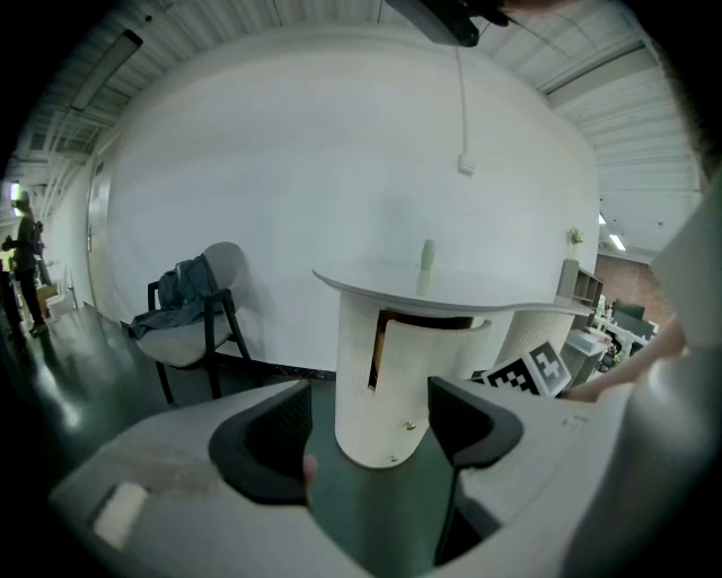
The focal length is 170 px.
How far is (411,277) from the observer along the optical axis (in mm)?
424

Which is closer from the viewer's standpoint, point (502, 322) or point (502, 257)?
point (502, 257)

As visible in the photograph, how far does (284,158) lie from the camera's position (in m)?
0.648

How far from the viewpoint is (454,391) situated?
0.270ft

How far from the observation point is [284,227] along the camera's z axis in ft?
2.413

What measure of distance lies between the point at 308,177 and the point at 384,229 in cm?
43.7

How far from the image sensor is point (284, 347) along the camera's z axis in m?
0.892

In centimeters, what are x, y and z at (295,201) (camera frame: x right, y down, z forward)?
(-33.4, -42.1, 70.8)

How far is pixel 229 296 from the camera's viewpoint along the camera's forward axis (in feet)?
1.784

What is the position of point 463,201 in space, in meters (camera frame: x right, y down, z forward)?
(0.504, -0.466, 0.753)

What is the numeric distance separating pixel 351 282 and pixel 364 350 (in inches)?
7.62

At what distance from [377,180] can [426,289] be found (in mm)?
674

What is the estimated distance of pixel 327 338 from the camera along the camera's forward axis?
891mm

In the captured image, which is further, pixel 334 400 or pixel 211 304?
pixel 334 400

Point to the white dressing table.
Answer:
(452,291)

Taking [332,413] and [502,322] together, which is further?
[502,322]

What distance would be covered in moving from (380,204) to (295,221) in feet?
1.347

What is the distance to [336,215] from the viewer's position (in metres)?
0.739
